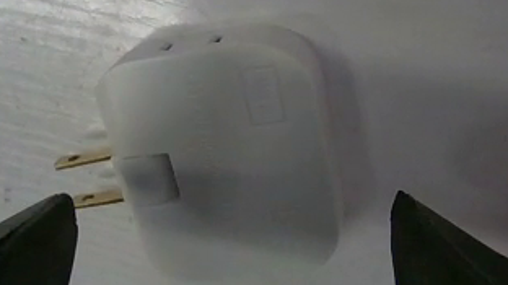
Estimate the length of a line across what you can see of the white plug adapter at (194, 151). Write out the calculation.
Physical span ≈ 5.5 cm
Endpoints: (114, 164), (328, 132)
Apparent span = √((328 - 114)² + (164 - 132)²) = 216 px
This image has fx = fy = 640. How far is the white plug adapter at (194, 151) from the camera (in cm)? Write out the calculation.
Depth = focal length × physical span / apparent span = 640 × 5.5 / 216 = 16.3 cm
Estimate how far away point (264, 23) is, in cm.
15.8
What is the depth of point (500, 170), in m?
0.163
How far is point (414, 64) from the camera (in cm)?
15.6
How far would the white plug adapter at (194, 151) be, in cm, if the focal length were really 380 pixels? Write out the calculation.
Depth = focal length × physical span / apparent span = 380 × 5.5 / 216 = 9.7 cm
